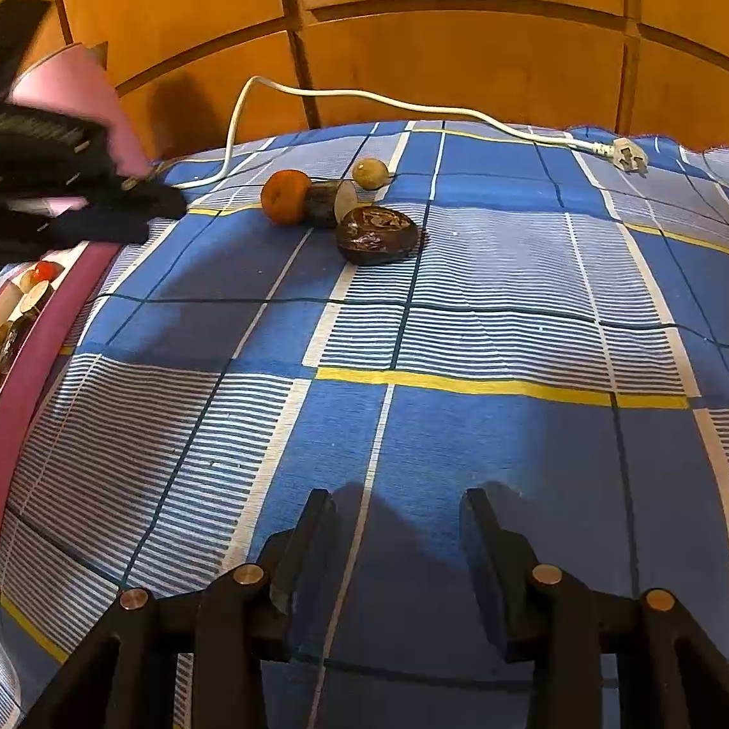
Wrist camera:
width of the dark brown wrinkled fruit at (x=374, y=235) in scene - 1.8 inches
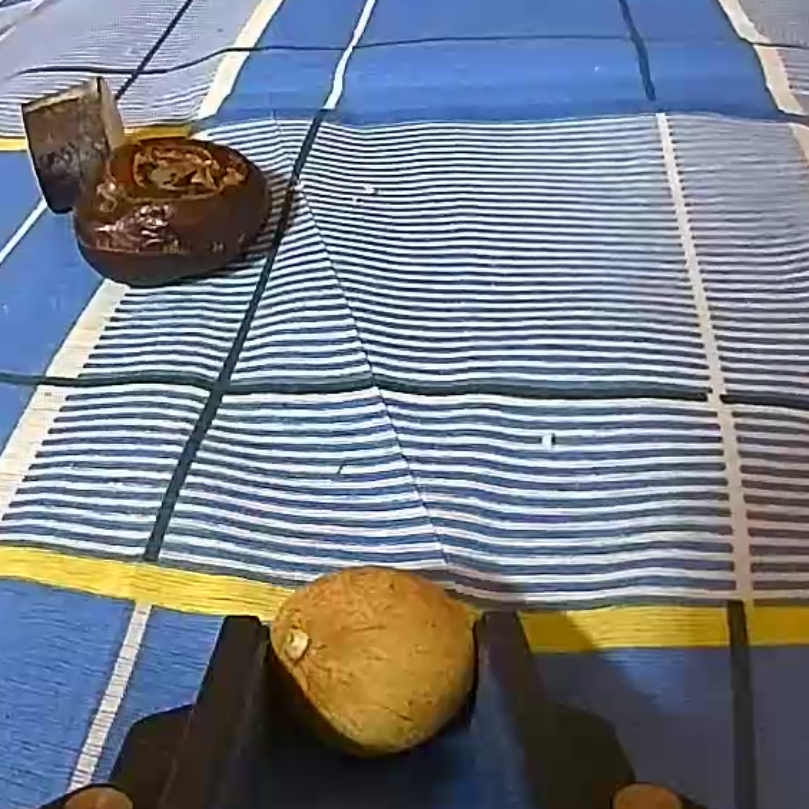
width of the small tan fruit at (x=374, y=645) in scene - 0.9 inches
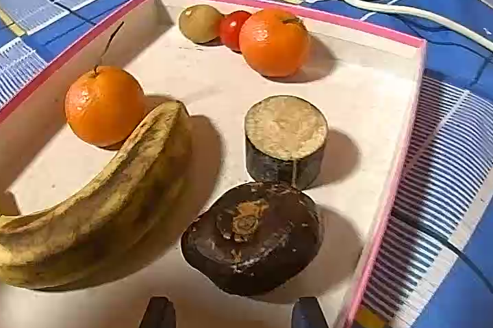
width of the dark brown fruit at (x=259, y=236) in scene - 1.7 inches
